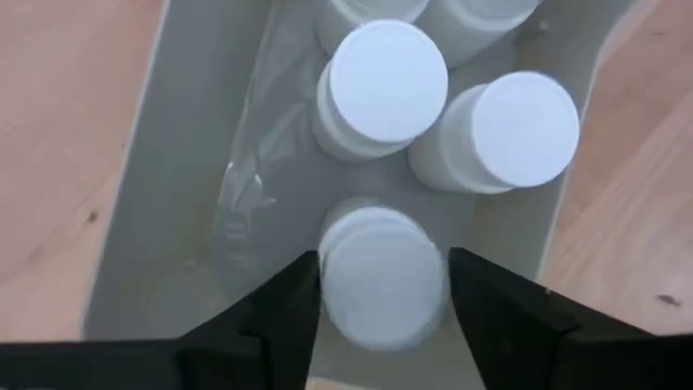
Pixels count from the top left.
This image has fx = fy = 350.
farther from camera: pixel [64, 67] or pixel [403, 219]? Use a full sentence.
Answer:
Of pixel [64, 67] and pixel [403, 219], the one sitting further away is pixel [64, 67].
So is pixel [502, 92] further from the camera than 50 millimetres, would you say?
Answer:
Yes
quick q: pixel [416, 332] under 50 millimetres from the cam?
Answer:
No
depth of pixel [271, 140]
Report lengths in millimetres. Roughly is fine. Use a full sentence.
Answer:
The camera depth at pixel [271, 140] is 164 millimetres.
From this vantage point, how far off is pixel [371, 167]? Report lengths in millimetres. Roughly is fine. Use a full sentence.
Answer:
In this image, the depth of pixel [371, 167] is roughly 171 millimetres.
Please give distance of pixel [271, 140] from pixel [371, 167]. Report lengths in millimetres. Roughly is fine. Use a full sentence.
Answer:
The 3D distance between pixel [271, 140] and pixel [371, 167] comes to 49 millimetres.
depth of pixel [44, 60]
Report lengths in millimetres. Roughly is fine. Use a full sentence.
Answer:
The camera is separated from pixel [44, 60] by 150 millimetres.
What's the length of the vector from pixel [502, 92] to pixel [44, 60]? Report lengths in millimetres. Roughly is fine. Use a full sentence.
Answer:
Pixel [502, 92] and pixel [44, 60] sit about 185 millimetres from each other.
